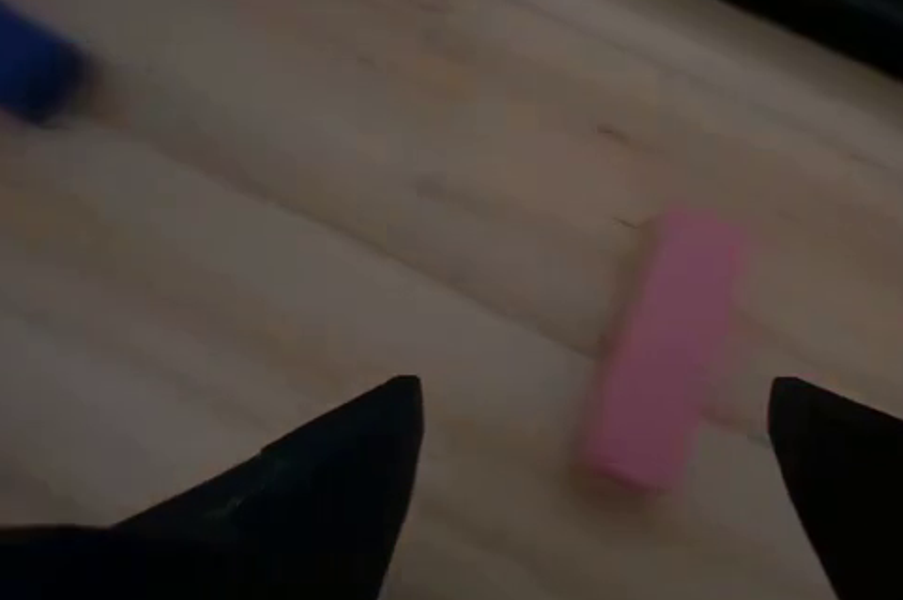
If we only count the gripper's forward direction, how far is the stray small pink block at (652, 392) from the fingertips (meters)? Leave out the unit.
0.037
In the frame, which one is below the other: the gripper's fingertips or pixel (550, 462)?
pixel (550, 462)
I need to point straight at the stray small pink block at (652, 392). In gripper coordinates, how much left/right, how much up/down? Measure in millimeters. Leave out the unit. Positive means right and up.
+17, -20
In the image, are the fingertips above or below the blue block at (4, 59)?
below
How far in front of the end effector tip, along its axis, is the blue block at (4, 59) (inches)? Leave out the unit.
2.9
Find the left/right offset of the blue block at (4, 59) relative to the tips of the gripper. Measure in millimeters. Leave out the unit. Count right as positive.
-152
